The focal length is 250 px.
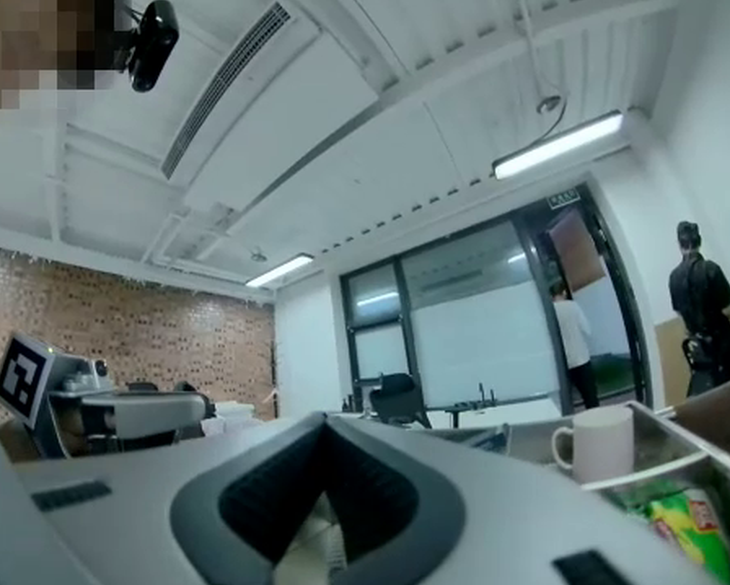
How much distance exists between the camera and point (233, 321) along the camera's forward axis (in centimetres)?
362.3

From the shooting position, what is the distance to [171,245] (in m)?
2.60

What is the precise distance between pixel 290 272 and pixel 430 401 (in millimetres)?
2830

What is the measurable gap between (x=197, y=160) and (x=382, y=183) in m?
1.74

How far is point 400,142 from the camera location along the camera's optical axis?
6.470ft

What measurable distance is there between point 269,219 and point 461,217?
7.533 feet

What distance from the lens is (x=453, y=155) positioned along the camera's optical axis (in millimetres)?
2210

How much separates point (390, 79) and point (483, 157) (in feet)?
4.42

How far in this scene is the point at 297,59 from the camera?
901 millimetres

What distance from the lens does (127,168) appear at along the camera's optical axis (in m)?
1.39

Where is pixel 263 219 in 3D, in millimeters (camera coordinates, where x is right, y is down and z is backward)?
(-1142, -841, -2570)

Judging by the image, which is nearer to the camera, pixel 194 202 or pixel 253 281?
pixel 194 202

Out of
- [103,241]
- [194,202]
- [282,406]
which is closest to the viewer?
[194,202]

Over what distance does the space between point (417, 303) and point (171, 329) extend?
135.24 inches

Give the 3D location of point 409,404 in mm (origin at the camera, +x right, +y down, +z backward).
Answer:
(411, 986, -2085)

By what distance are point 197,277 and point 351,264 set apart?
7.748ft

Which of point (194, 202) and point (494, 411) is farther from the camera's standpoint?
point (494, 411)

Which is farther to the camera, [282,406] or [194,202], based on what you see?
[282,406]

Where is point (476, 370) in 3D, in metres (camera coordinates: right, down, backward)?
(1.329, 0.914, -2.786)

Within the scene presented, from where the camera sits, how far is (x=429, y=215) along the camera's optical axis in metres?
2.93

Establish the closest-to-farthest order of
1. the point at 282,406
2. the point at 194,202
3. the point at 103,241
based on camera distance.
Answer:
1. the point at 194,202
2. the point at 103,241
3. the point at 282,406

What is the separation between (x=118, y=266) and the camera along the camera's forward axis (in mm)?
2271

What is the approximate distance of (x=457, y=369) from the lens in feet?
9.50
